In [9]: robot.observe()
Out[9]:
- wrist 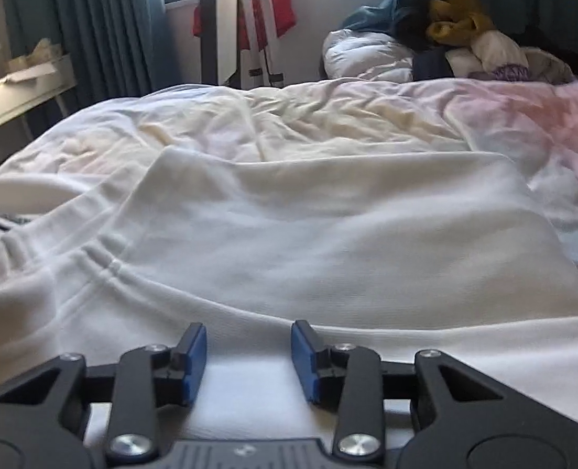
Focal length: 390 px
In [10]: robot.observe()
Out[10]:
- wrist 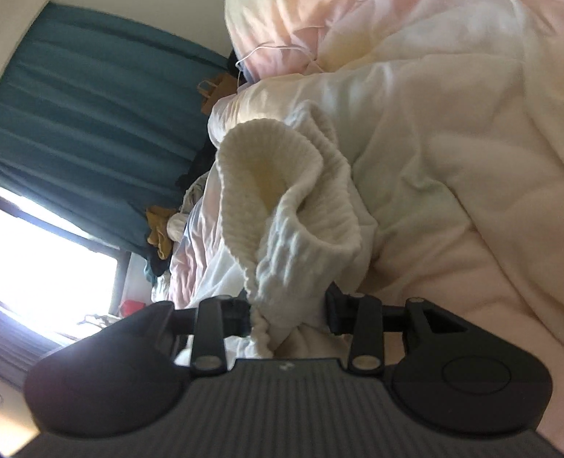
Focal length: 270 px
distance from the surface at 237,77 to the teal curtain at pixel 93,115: 37.8 in
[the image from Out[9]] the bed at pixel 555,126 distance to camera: 15.7 in
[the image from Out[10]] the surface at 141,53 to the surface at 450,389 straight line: 80.6 in
